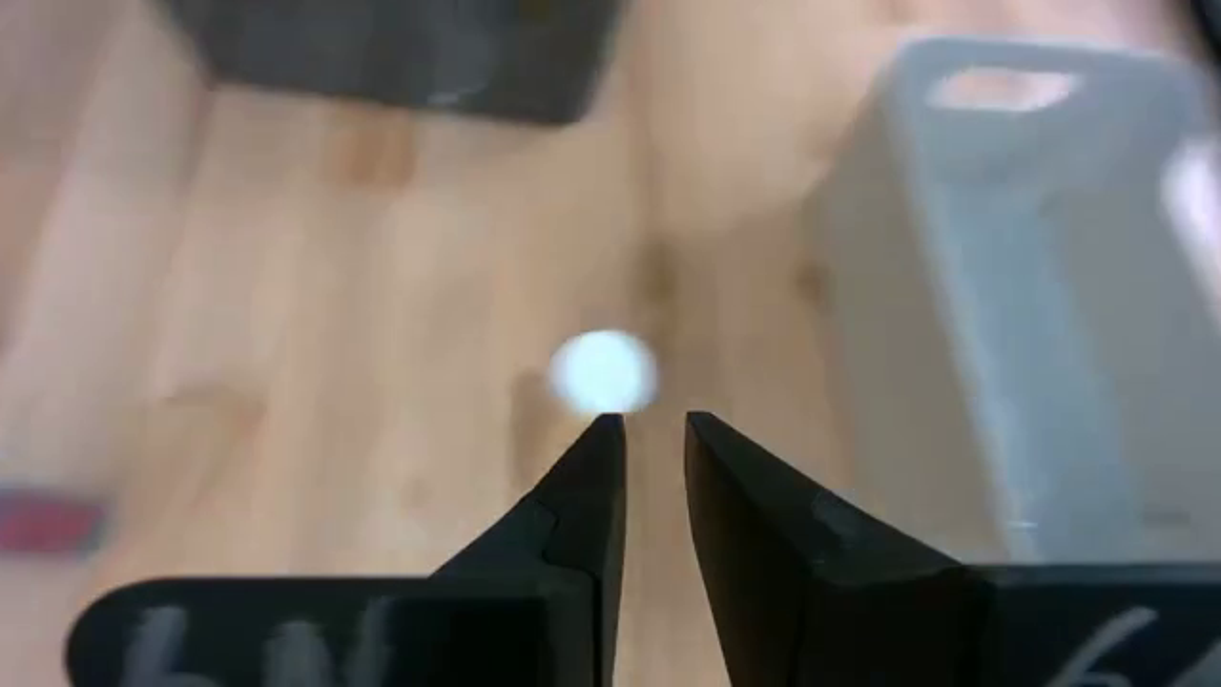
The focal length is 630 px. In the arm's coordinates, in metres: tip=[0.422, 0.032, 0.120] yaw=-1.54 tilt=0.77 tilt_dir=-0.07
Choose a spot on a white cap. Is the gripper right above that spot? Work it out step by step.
White cap: at (601, 373)
Spot straight below the gripper: (602, 526)
Error right in the image: about -0.006 m
Error up in the image: about 0.035 m
Image right, in the arm's axes = (cos(yaw), sin(yaw)) = (cos(-1.54), sin(-1.54)) = (0.031, -1.000)
Image up, in the arm's axes = (-sin(yaw), cos(yaw)) = (1.000, 0.031)
Move = error right * image right + error up * image up = -0.006 * (0.031, -1.000) + 0.035 * (1.000, 0.031) = (0.035, 0.007) m
New position = tip + move = (0.422, 0.032) + (0.035, 0.007) = (0.457, 0.039) m
Distance to move = sqrt(0.035^2 + 0.007^2) = 0.036 m
Lined up (within 0.02 m)? 0.036 >= 0.02, so no
